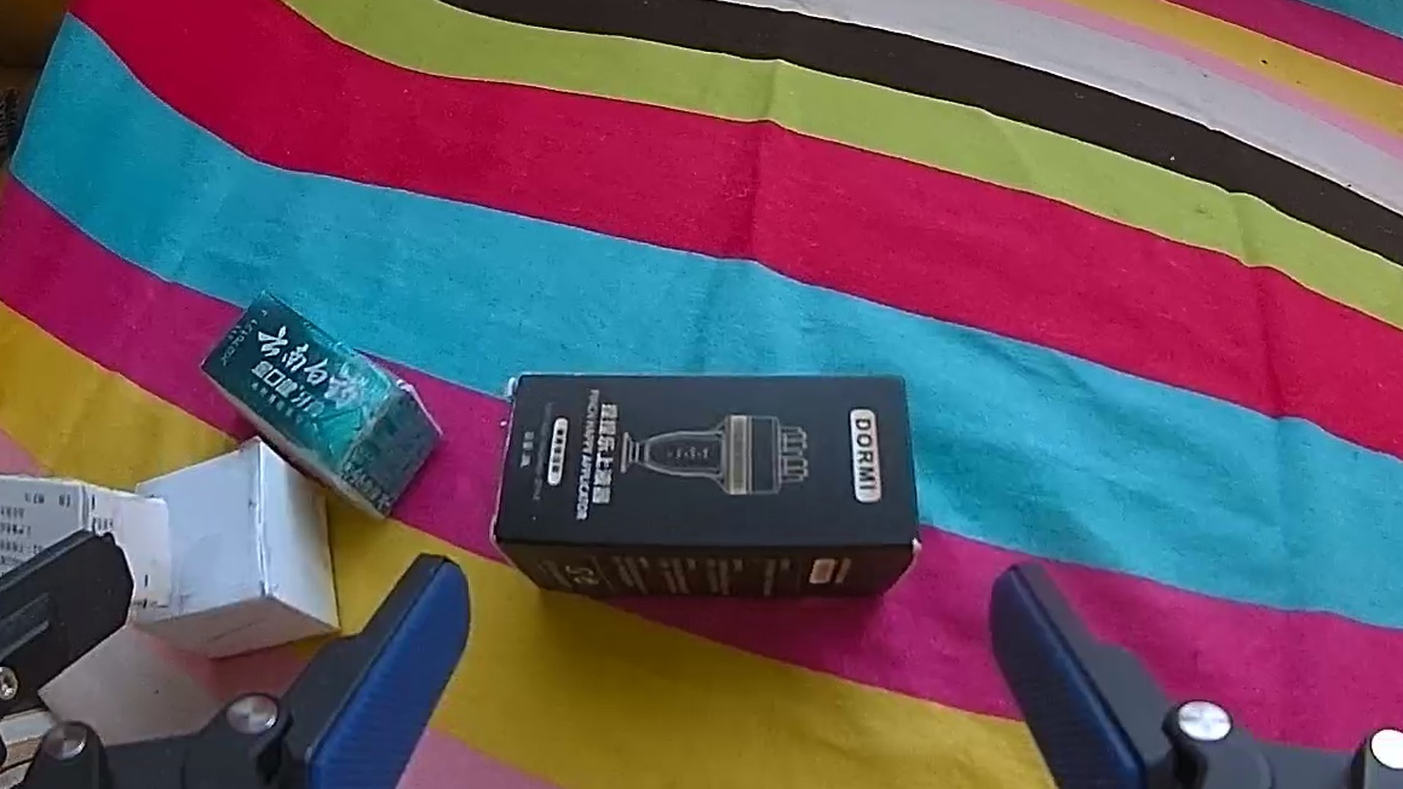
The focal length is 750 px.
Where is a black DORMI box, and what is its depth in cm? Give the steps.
Location: (764, 487)
Edge pixels: (501, 485), (914, 486)
Span in the image = sqrt((914 - 501)^2 + (486 - 485)^2) = 413 px
Physical span ≈ 8.1 cm
Distance from the camera = focal length * physical span / span in the image = 750 * 8.1 / 413 = 14.7 cm
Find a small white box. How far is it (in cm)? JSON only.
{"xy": [246, 520], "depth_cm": 13.9}
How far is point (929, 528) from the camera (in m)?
0.176
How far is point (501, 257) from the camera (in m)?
0.226
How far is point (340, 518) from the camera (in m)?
0.176
